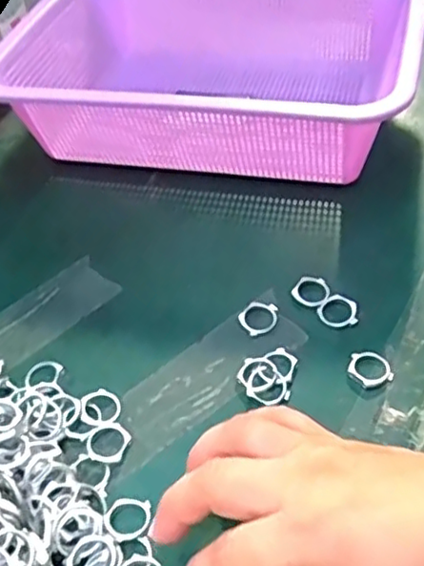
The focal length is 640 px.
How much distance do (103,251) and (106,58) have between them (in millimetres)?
232

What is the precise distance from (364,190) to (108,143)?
0.184 meters

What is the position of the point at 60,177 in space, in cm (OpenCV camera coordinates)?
(-11.5, -8.0, 48.7)

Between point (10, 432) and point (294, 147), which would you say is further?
point (294, 147)

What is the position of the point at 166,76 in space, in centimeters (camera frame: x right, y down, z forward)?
(-4.3, -19.2, 59.2)

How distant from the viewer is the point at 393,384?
338 mm

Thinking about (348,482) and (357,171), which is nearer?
(348,482)

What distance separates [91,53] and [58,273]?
0.242 meters

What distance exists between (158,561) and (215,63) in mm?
435

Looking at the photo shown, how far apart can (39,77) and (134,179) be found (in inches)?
4.53

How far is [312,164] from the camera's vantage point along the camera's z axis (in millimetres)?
431

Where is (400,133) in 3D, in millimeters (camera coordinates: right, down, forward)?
(142, -113, 477)

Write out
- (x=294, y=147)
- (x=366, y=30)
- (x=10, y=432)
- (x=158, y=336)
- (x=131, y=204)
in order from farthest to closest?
1. (x=366, y=30)
2. (x=131, y=204)
3. (x=294, y=147)
4. (x=158, y=336)
5. (x=10, y=432)

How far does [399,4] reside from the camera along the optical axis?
1.585 ft

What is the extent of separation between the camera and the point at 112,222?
0.452m

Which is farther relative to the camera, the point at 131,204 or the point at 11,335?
the point at 131,204

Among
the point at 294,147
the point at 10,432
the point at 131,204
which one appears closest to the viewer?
the point at 10,432

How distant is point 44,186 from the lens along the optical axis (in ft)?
1.580

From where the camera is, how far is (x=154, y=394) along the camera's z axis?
352 millimetres

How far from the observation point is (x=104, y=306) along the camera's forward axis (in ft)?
1.301

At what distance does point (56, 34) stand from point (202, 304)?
0.925ft

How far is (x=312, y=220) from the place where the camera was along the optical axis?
1.401 feet

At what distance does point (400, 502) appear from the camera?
0.226 metres
